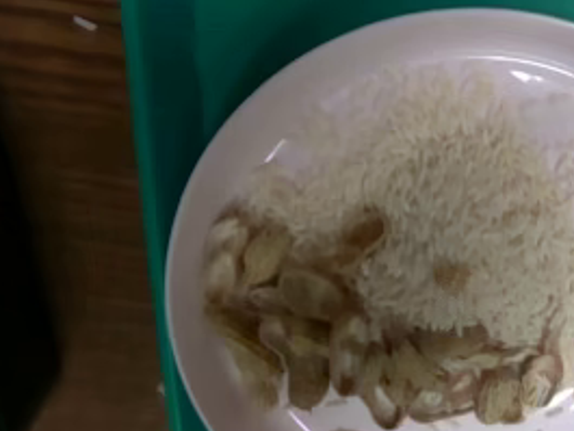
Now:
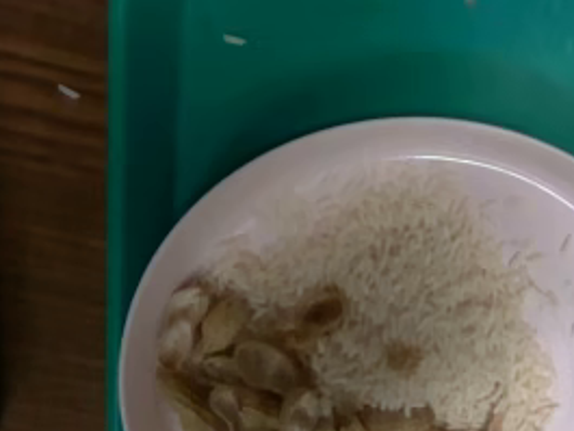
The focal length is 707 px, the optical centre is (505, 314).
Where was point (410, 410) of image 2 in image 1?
[462, 329]
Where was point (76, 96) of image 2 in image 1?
[93, 27]
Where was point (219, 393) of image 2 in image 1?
[268, 325]
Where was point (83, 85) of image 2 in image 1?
[99, 15]
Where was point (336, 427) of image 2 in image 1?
[388, 351]
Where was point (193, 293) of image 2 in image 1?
[232, 224]
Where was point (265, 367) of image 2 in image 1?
[311, 294]
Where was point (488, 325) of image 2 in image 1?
[537, 235]
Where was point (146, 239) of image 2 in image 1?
[178, 171]
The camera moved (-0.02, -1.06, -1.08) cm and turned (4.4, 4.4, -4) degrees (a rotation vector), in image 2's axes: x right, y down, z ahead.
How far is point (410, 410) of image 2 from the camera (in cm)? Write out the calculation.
In image 1: (462, 329)
Lens distortion: small
Corrected for the turn = (462, 329) rotated by (-4.4, -4.4, 4) degrees = (404, 379)
Disparity in y = 379 − 410 = -31 px
Pixels from centre = 379 − 314 = 65 px
Depth = (focal length × move down − pixels from centre × move ahead) ÷ disparity = (707 × (-1.06) − 65 × (-1.08)) ÷ (-31) = (-749.42 − (-70.2)) ÷ (-31) = -679.22 ÷ (-31) = 21.9 cm
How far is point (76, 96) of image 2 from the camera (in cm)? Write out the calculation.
In image 1: (93, 27)
Lens distortion: small
Corrected for the turn = (93, 27) rotated by (-4.4, -4.4, 4) degrees = (51, 46)
Disparity in y = 46 − 96 = -50 px
Pixels from centre = 46 − 314 = -268 px
Depth = (focal length × move down − pixels from centre × move ahead) ÷ disparity = (707 × (-1.06) − (-268) × (-1.08)) ÷ (-50) = (-749.42 − 289.44) ÷ (-50) = -1038.86 ÷ (-50) = 20.8 cm
